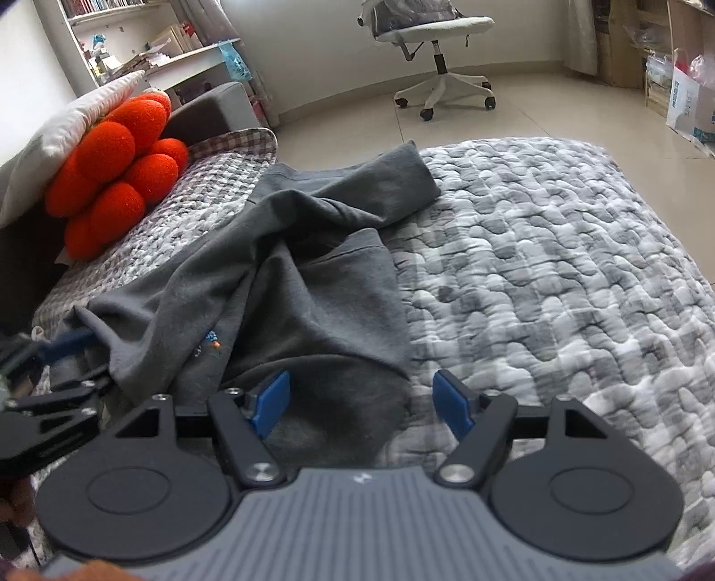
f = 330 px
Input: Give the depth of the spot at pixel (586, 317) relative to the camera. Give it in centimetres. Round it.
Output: 15 centimetres.
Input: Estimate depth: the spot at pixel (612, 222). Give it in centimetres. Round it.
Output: 19 centimetres.
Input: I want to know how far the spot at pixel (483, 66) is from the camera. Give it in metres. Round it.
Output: 1.68 metres.
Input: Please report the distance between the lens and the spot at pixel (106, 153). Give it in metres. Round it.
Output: 0.45 metres.
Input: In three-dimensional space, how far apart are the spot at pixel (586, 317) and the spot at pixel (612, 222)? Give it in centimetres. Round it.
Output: 10 centimetres.
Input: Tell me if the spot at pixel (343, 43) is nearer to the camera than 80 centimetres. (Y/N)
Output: N.
